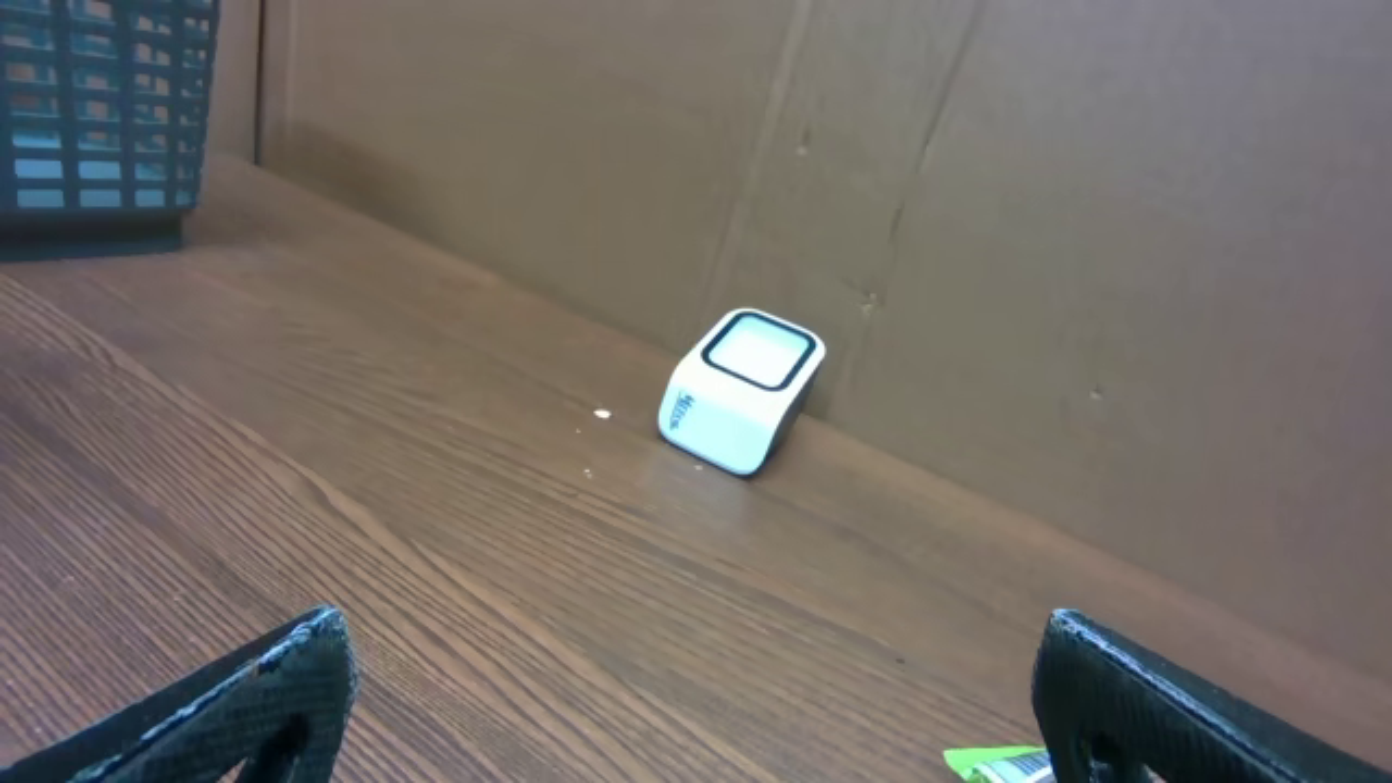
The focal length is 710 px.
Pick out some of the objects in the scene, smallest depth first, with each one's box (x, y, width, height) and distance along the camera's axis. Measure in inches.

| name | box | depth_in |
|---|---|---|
| white cube device | [657, 309, 169, 167] | 20.1 |
| dark plastic basket | [0, 0, 220, 257] | 20.4 |

